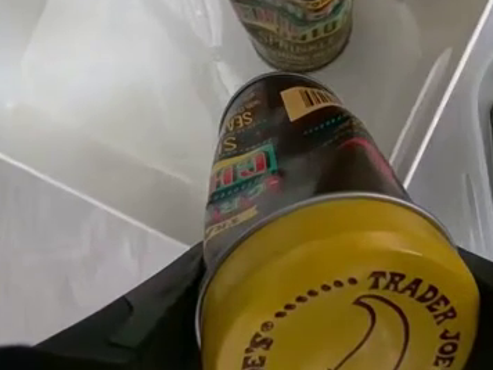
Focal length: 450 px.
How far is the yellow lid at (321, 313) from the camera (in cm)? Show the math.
Real span ≈ 4.5 cm
Edge pixels: (202, 313), (477, 313)
Apparent span = 477 - 202 = 275 px
Depth = focal length × real span / apparent span = 450 × 4.5 / 275 = 7.4 cm
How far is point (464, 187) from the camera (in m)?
0.215
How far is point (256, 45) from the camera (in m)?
0.193
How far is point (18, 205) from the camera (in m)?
0.233
